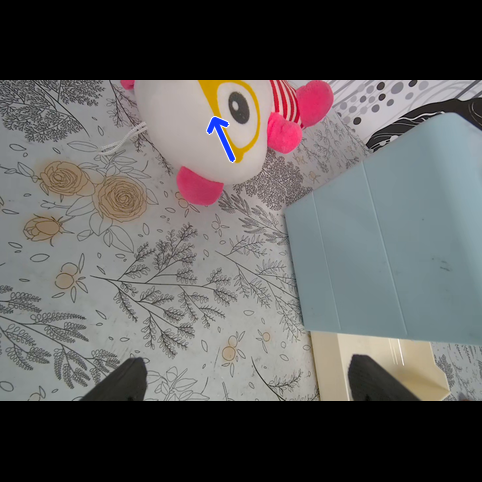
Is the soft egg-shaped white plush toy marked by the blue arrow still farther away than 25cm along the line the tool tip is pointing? No.
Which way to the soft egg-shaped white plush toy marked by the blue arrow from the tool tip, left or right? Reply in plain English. For alignment with the soft egg-shaped white plush toy marked by the blue arrow, the direction of travel is left.
